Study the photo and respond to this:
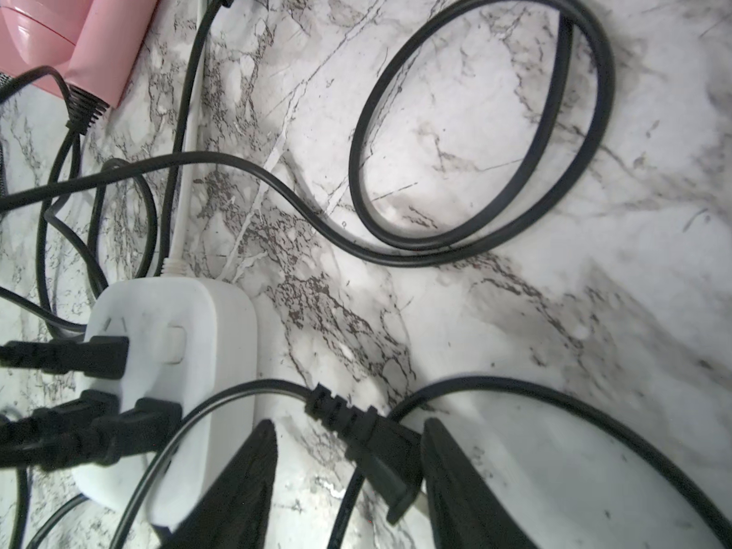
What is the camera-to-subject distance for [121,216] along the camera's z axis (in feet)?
0.691

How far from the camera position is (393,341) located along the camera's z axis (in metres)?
0.130

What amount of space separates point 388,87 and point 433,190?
0.056 meters

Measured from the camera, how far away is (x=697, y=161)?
0.343 ft

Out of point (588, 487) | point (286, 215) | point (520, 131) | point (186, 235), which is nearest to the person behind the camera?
point (588, 487)

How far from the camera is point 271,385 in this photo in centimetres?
11.9

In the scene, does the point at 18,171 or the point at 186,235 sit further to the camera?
the point at 18,171

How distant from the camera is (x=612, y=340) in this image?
0.347 feet

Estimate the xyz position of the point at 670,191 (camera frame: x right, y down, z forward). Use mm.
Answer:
(100, -26, 106)

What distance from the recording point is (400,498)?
0.091 metres

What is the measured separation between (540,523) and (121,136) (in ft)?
1.071

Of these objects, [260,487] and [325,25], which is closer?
[260,487]

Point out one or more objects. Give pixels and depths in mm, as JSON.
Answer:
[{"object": "crowded block", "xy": [169, 380], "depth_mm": 130}, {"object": "loose plug", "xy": [378, 456], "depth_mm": 94}]

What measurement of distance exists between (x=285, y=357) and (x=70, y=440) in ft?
0.257

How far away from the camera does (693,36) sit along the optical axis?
0.109 m

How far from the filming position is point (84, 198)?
23.2 centimetres

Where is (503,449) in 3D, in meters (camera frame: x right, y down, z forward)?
(0.048, 0.057, 0.112)

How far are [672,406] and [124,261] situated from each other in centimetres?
28.2
